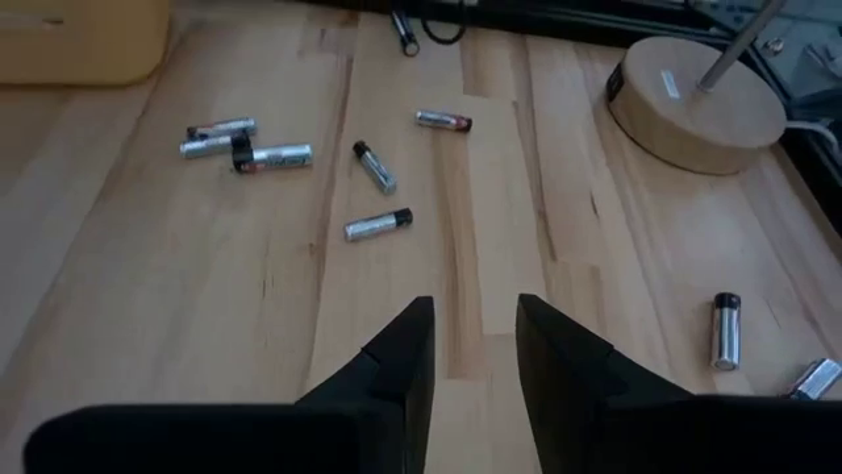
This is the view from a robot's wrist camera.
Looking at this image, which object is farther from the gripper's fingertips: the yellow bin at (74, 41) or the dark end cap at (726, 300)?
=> yellow bin
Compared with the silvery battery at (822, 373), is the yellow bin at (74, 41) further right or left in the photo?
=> left
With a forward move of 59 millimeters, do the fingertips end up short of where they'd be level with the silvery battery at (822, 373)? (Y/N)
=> Y
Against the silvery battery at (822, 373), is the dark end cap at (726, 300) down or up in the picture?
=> up
